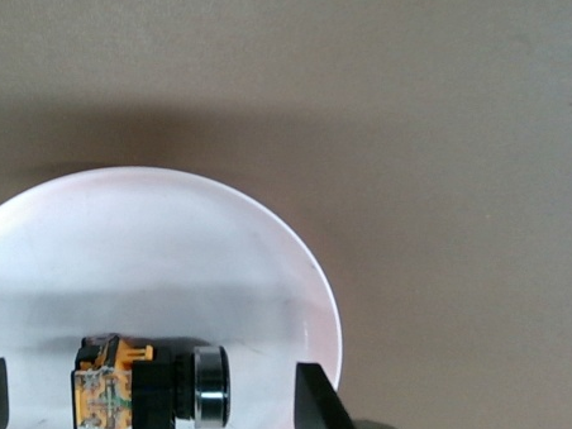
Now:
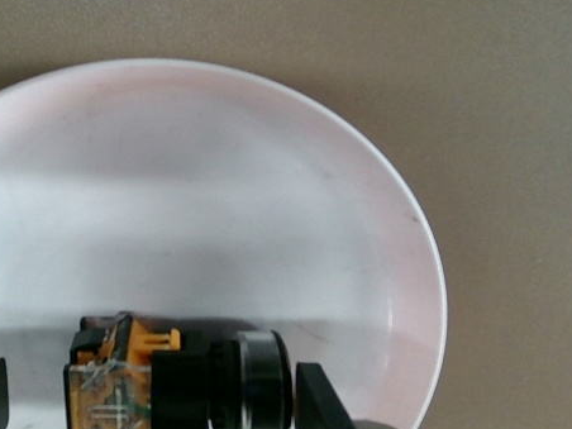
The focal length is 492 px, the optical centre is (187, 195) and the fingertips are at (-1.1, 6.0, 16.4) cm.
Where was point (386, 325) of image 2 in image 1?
[304, 342]
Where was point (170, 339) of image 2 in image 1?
[145, 353]
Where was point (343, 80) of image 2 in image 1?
[262, 172]
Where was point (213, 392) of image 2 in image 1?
[175, 390]
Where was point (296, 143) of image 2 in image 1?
[233, 217]
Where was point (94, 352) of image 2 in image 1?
[91, 362]
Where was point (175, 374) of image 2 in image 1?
[149, 377]
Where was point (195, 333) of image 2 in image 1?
[164, 348]
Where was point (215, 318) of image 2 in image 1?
[180, 337]
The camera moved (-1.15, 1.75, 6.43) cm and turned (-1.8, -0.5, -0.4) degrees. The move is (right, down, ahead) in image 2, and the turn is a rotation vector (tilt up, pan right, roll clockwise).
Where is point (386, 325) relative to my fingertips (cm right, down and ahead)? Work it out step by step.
Same point in image 1: (304, 342)
Lens distortion: small
Corrected for the turn = (304, 342) rotated by (1.8, 0.5, 0.4) degrees = (307, 326)
Disparity in x = 307 − 386 = -79 px
Pixels from centre = 307 − 187 = 120 px
Depth = (focal length × move right − pixels from centre × move ahead) / disparity = (492 × (-1.15) − 120 × 6.43) / (-79) = (-565.8 − 771.6) / (-79) = -1337.4 / (-79) = 16.9 cm
Right of the camera = (x − centre x) × depth / focal length = (386 − 187) × 16.9 / 492 = 6.8 cm
Down from the camera = (y − centre y) × depth / focal length = (325 − 195) × 16.9 / 492 = 4.5 cm
From the fingertips = (right, down, depth) − fingertips = (6.8, 4.5, 16.9) − (-1.1, 6.0, 16.4) = (7.9, -1.5, 0.5) cm
Between the fingers? no
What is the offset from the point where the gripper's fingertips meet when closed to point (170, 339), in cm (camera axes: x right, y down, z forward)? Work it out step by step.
Same point in image 1: (145, 353)
Lens distortion: small
Corrected for the turn = (145, 353) rotated by (1.8, 0.5, 0.4) degrees = (149, 336)
Disparity in x = 149 − 170 = -21 px
Pixels from centre = 149 − 187 = -38 px
Depth = (focal length × move right − pixels from centre × move ahead) / disparity = (492 × (-1.15) − (-38) × 6.43) / (-21) = (-565.8 − (-244.34)) / (-21) = -321.46 / (-21) = 15.3 cm
Right of the camera = (x − centre x) × depth / focal length = (170 − 187) × 15.3 / 492 = -0.5 cm
Down from the camera = (y − centre y) × depth / focal length = (339 − 195) × 15.3 / 492 = 4.5 cm
From the fingertips = (right, down, depth) − fingertips = (-0.5, 4.5, 15.3) − (-1.1, 6.0, 16.4) = (0.6, -1.5, -1.1) cm
Between the fingers? maybe
